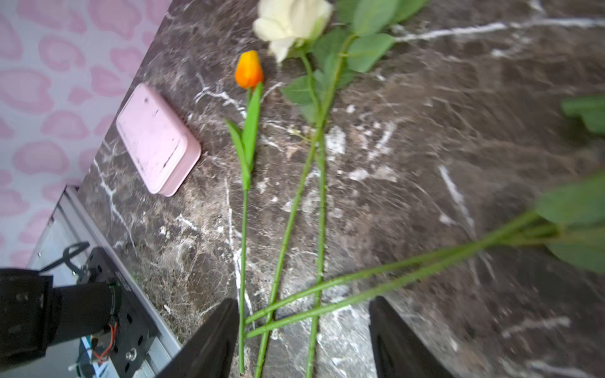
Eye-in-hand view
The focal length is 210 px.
Q: If I'm looking into the lens and want the green stem at column 530, row 217 moved next to the orange tulip bud at column 249, row 72, do I move it to my right or left? Answer in JSON.
A: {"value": "right"}
Q: After a vertical flip of this frame, where would the pink tray at column 162, row 146 appear: left or right? Answer in JSON.
A: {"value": "left"}
Q: If the frame were rotated by one half-turn, where would the cream rose at column 288, row 21 sit relative to the green stem at column 530, row 217, left or right? Answer in JSON.
A: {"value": "right"}
Q: Splitting the photo down the middle, which half would be wrong to throw away if the part of the pink tray at column 162, row 146 is needed, right or left? Answer in JSON.
A: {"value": "left"}
Q: A rope from the camera is just long enough to reach the cream rose at column 288, row 21. Would it reach the green stem at column 530, row 217 too? Answer in JSON.
A: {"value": "yes"}
